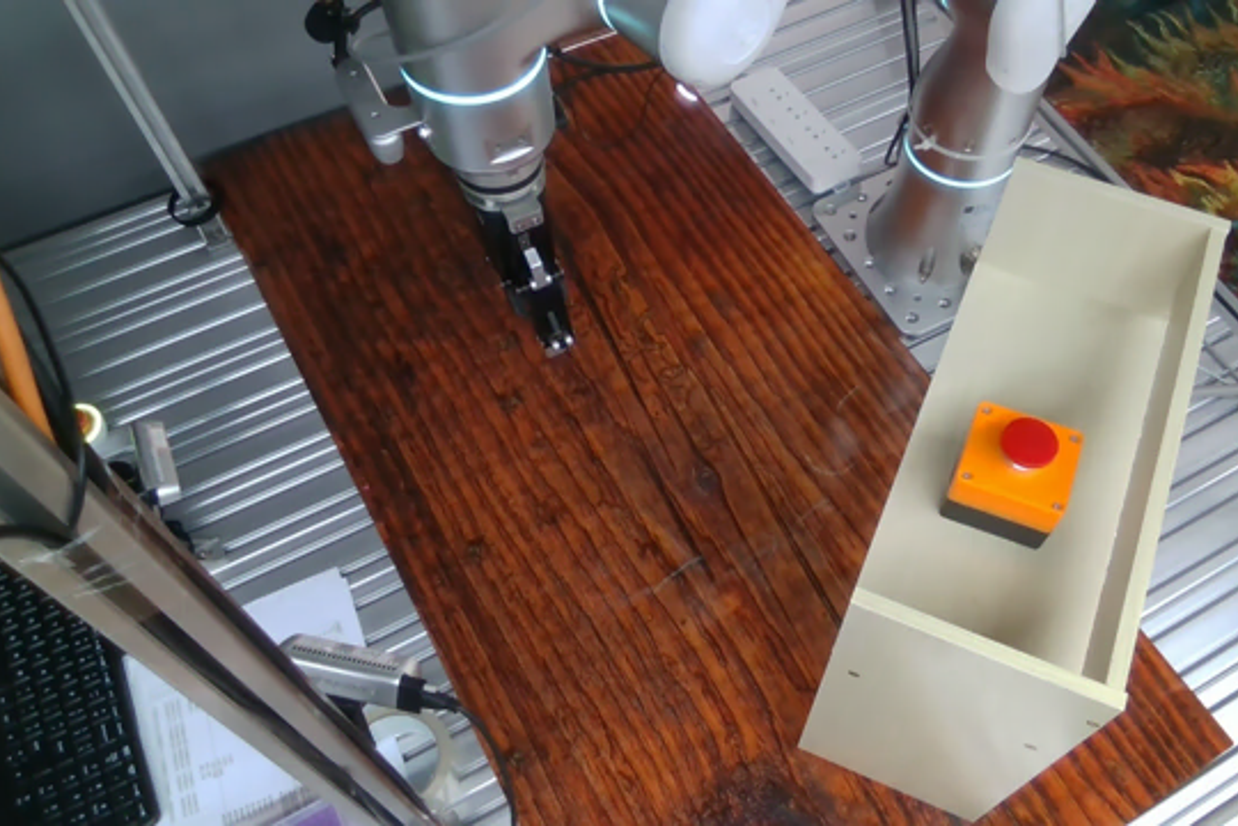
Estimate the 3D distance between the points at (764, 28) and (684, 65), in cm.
6.2
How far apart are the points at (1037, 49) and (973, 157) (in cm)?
14.1
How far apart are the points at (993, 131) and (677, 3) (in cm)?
50.8
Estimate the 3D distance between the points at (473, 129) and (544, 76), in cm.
6.5
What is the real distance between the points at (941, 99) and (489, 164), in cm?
49.2
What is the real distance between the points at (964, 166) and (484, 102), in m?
0.558
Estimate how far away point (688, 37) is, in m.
0.643
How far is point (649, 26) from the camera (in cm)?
65.5
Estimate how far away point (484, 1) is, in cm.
64.5
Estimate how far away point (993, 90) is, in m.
0.997
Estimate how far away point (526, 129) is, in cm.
75.0
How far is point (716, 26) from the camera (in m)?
0.644
